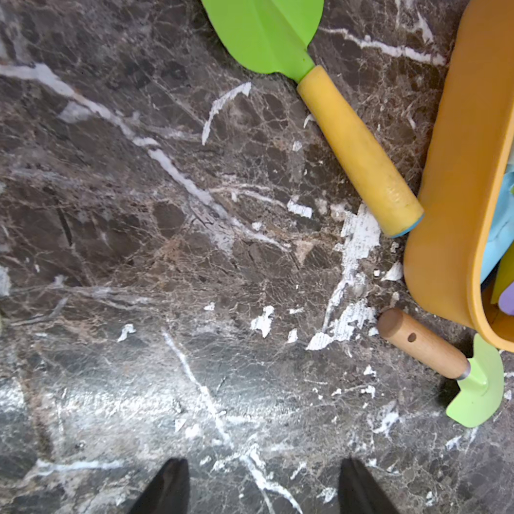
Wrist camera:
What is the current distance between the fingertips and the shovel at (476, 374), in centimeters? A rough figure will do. 26 cm
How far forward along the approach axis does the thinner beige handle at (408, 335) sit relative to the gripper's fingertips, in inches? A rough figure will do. 5 in
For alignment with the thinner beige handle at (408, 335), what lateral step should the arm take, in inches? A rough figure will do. 4 in to the right
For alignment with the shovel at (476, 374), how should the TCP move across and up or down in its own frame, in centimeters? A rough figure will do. 18 cm to the right, 10 cm down
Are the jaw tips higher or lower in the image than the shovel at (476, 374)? lower
